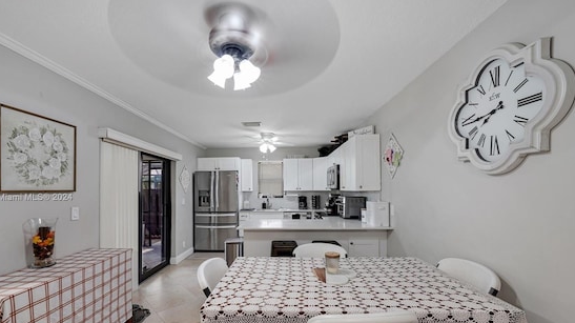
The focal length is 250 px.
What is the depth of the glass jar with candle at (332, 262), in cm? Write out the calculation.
Endpoints: (332, 251), (332, 274)
Physical span ≈ 14.8 cm
Apparent span = 274 - 251 = 23 px
Depth = focal length × physical span / apparent span = 250 × 14.8 / 23 = 160.9 cm
